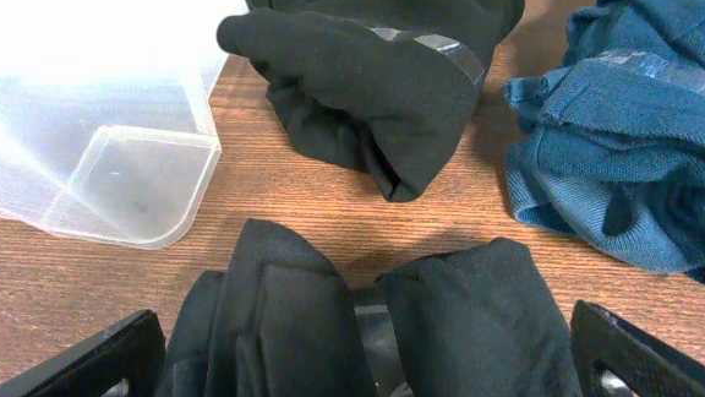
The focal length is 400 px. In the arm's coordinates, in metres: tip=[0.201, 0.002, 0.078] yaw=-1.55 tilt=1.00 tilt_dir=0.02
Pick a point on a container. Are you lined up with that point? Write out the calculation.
Container: pixel (80, 170)
Going straight down, the gripper lands at: (350, 371)
Error right in the picture ≈ -0.157 m
Error up in the picture ≈ 0.108 m
Picture right, in the arm's axes = (cos(yaw), sin(yaw)) = (cos(-1.55), sin(-1.55)) = (0.021, -1.000)
Picture up, in the arm's axes = (-sin(yaw), cos(yaw)) = (1.000, 0.021)
Move = error right × picture right + error up × picture up = -0.157 × (0.021, -1.000) + 0.108 × (1.000, 0.021) = (0.105, 0.159) m
New position = tip + move = (0.201, 0.002) + (0.105, 0.159) = (0.306, 0.161) m
Distance to move = √(0.105² + 0.159²) = 0.191 m
Lined up (within 0.02 m)? 0.191 ≥ 0.02, so no
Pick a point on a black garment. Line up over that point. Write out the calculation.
Black garment: pixel (369, 41)
Going straight down, the gripper lands at: (350, 371)
Error right in the picture ≈ 0.009 m
Error up in the picture ≈ 0.136 m
Picture right, in the arm's axes = (cos(yaw), sin(yaw)) = (cos(-1.55), sin(-1.55)) = (0.021, -1.000)
Picture up, in the arm's axes = (-sin(yaw), cos(yaw)) = (1.000, 0.021)
Move = error right × picture right + error up × picture up = 0.009 × (0.021, -1.000) + 0.136 × (1.000, 0.021) = (0.136, -0.006) m
New position = tip + move = (0.201, 0.002) + (0.136, -0.006) = (0.337, -0.004) m
Distance to move = √(0.136² + (-0.006)²) = 0.136 m
Lined up to begin with (within 0.02 m)? 0.136 ≥ 0.02, so no
